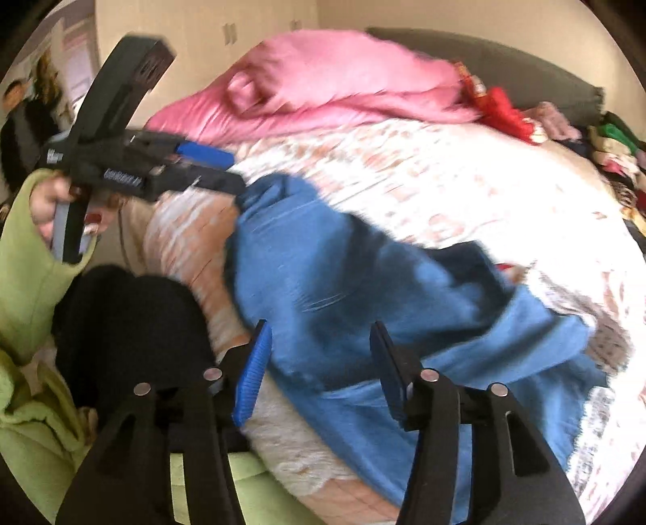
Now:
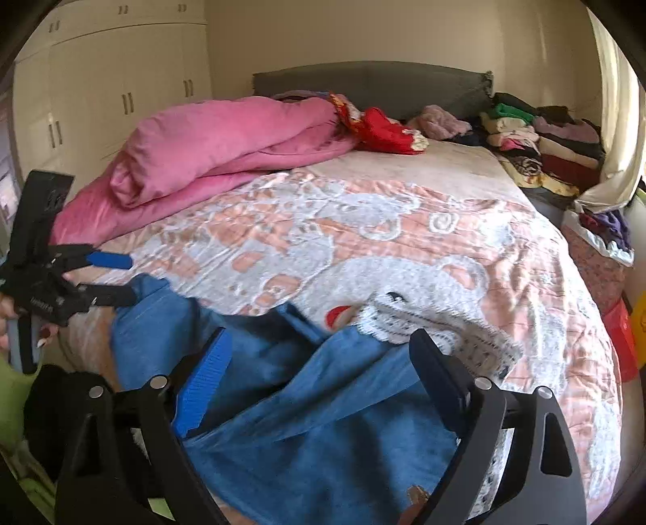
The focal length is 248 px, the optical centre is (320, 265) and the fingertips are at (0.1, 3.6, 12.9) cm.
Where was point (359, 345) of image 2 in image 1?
[538, 305]
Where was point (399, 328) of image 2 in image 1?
[555, 300]
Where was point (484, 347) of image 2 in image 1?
[616, 339]
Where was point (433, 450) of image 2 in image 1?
[566, 428]
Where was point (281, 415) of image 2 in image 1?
[473, 364]
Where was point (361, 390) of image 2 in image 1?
[548, 350]
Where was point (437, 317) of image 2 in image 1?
[583, 300]
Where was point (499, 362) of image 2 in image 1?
[624, 355]
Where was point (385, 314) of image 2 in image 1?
[545, 284]
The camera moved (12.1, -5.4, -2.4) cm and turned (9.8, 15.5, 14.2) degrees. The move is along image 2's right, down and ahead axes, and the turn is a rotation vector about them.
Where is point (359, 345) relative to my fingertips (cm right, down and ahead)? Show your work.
Same point in image 1: (538, 305)
Lens distortion: too large to triangulate
Depth ≈ 22.9 cm
Right of the camera ≈ 3.7 cm
Down from the camera ≈ 7.7 cm
Offset = (right, down, depth) − fingertips = (3.7, 7.7, 22.9) − (0.1, 3.6, 12.9) = (3.6, 4.1, 10.0) cm
Would the fingertips close on that exact spot? no
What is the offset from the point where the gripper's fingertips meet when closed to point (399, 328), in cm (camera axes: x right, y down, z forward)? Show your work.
Same point in image 1: (555, 300)
Lens distortion: too large to triangulate
Depth ≈ 25.4 cm
Right of the camera ≈ 8.5 cm
Down from the camera ≈ 6.8 cm
Offset = (right, down, depth) − fingertips = (8.5, 6.8, 25.4) − (0.1, 3.6, 12.9) = (8.4, 3.2, 12.5) cm
Would the fingertips close on that exact spot? no
